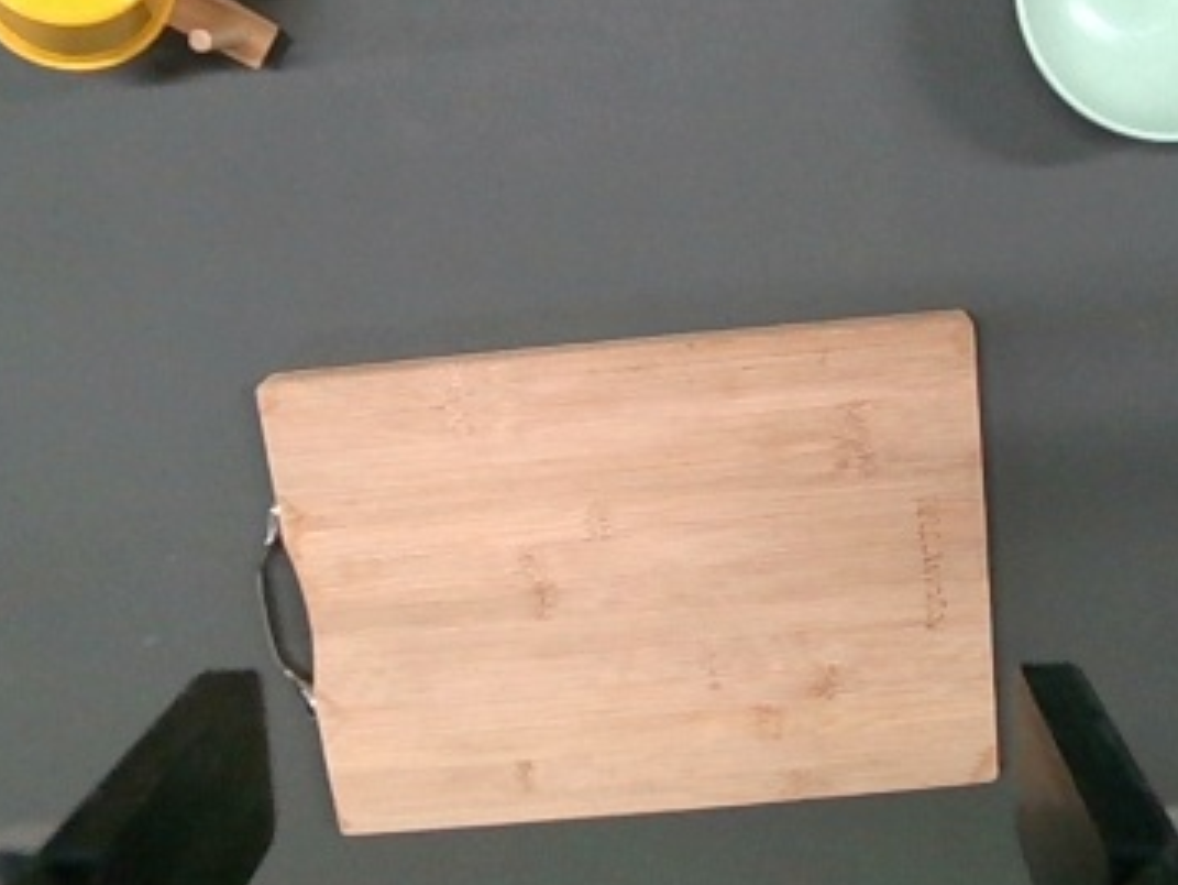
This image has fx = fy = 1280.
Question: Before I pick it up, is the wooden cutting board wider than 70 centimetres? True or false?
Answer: false

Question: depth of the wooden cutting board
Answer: Estimated at 60.7 centimetres.

